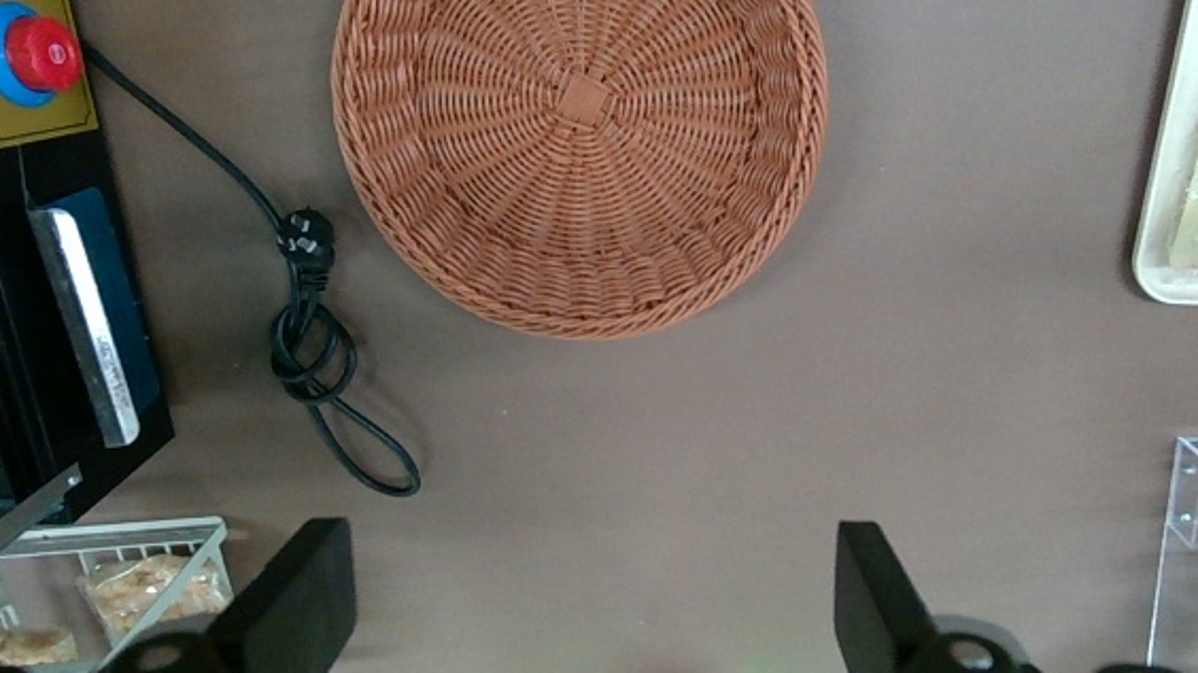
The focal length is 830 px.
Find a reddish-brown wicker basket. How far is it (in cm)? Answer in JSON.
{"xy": [578, 77], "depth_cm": 51.9}
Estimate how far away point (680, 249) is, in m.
0.546
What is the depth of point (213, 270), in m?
0.578
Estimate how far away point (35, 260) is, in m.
0.475
